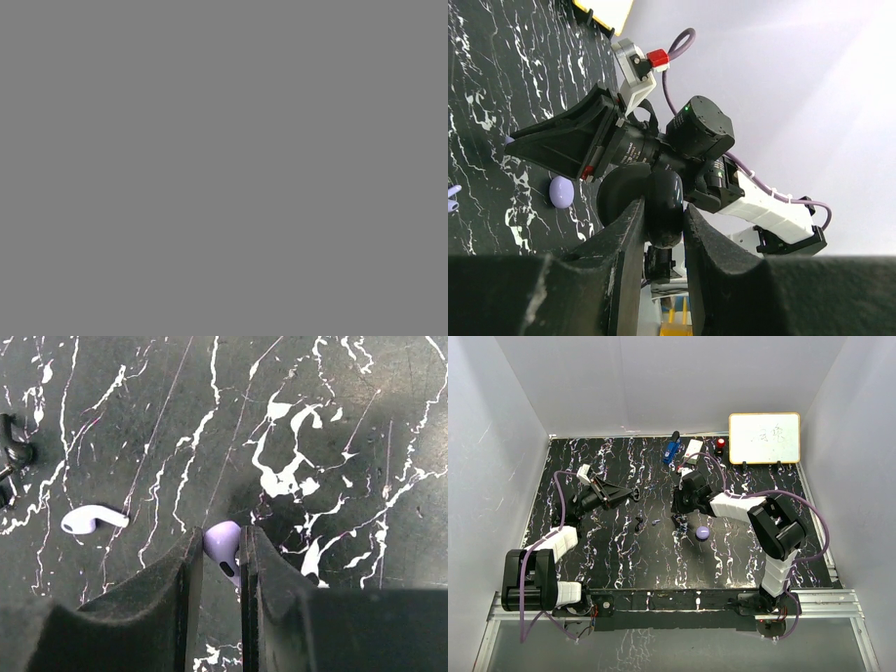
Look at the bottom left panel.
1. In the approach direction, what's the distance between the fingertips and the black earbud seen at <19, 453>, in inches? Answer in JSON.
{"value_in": 2.4}
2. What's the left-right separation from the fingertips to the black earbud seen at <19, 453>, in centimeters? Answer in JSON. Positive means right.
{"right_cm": -10.9}
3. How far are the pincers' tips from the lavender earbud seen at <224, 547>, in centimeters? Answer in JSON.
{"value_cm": 0.7}
